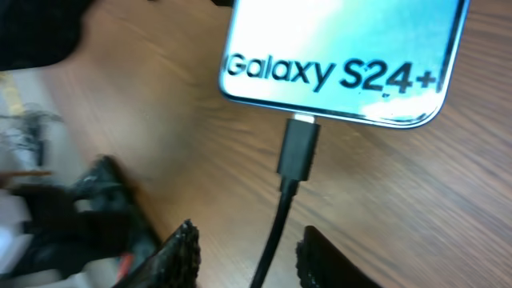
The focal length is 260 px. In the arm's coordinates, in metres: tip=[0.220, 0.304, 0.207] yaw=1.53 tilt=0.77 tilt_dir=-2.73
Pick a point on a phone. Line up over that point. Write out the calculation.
Phone: pixel (340, 59)
Going straight down, the gripper lands at: (329, 219)
Offset right in the image ≈ 0.036 m
Offset up in the image ≈ 0.055 m
Image right, in the arm's axes = (cos(yaw), sin(yaw)) = (cos(1.53), sin(1.53)) = (0.041, 0.999)
Image up, in the arm's axes = (-sin(yaw), cos(yaw)) = (-0.999, 0.041)
Move = offset right * image right + offset up * image up = 0.036 * (0.041, 0.999) + 0.055 * (-0.999, 0.041) = (-0.053, 0.038) m
Target = tip + move = (0.220, 0.304) + (-0.053, 0.038) = (0.167, 0.342) m
Length of the move = sqrt((-0.053)^2 + 0.038^2) = 0.065 m
Already lined up (within 0.02 m)? 0.065 >= 0.02, so no
